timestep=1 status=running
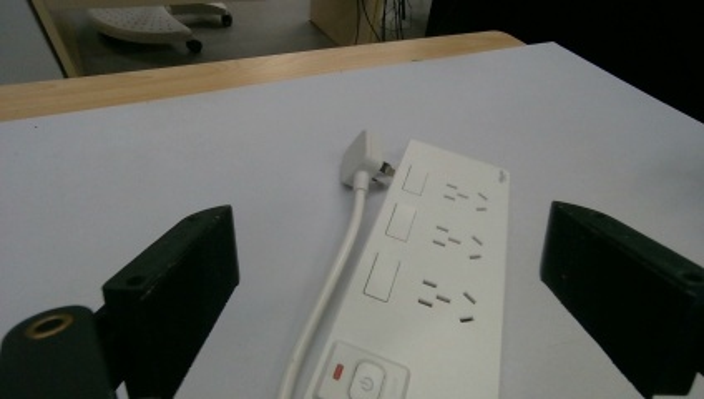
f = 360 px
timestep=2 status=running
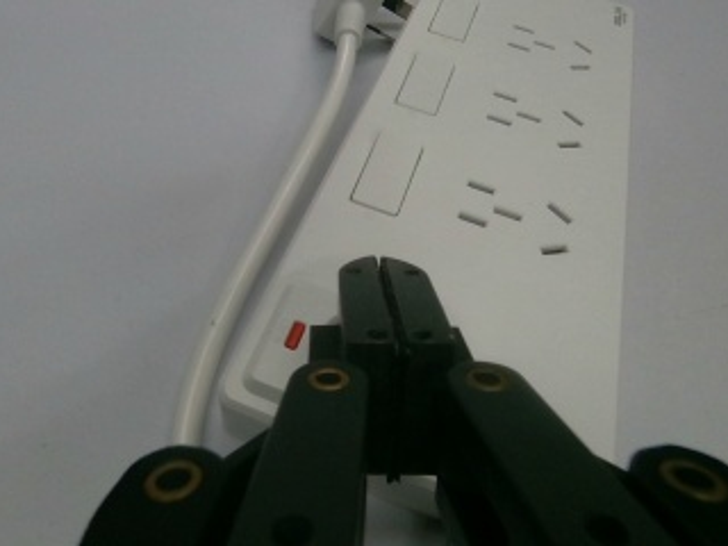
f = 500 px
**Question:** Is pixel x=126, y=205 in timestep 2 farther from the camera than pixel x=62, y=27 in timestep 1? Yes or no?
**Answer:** no

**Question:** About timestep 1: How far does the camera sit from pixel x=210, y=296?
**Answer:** 3.3 inches

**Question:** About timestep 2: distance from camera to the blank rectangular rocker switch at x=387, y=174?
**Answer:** 5.6 inches

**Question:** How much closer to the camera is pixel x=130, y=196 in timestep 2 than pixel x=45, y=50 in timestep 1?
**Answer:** 37.0 inches

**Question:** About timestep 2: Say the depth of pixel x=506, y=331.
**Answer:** 4.8 inches

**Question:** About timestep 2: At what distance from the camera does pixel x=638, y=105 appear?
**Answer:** 8.6 inches

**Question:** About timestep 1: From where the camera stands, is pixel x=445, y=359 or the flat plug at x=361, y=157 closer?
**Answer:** pixel x=445, y=359

